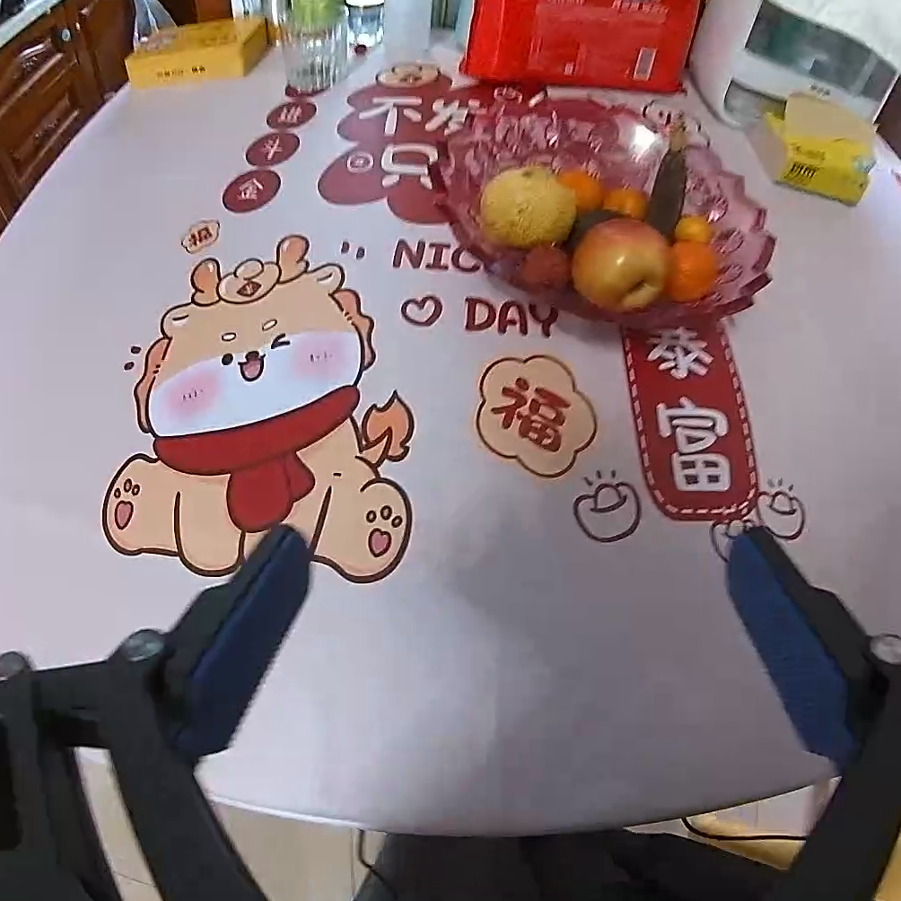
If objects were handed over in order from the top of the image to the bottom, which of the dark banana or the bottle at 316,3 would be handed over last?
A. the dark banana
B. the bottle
A
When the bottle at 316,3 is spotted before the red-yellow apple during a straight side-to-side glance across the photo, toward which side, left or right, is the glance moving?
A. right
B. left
A
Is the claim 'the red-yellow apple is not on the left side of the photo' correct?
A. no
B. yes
B
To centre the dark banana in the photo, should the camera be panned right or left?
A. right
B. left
A
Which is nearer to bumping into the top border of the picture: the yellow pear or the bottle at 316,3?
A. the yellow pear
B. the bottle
B
